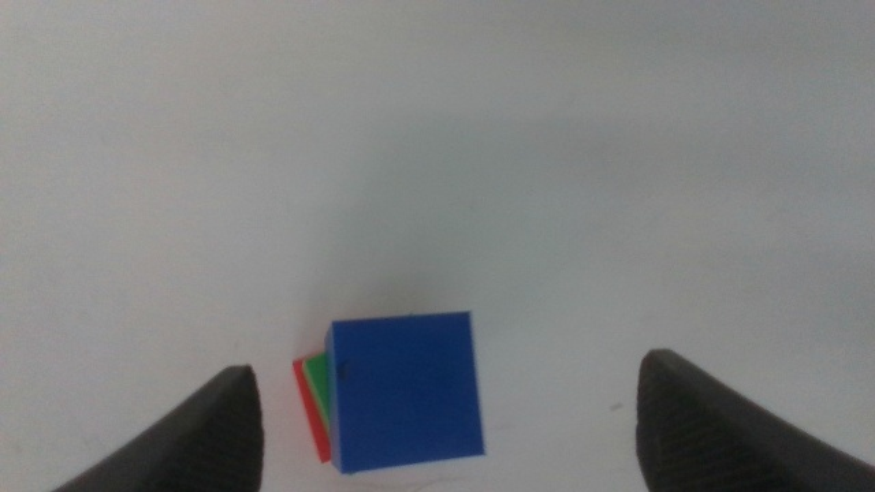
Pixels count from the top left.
<question>Need depth of the blue cube from the camera.
[1] 37.0 cm
[2] 13.0 cm
[3] 21.9 cm</question>
<answer>3</answer>
<question>i wonder if the blue cube is wider than 3 cm
[1] Yes
[2] No</question>
<answer>1</answer>
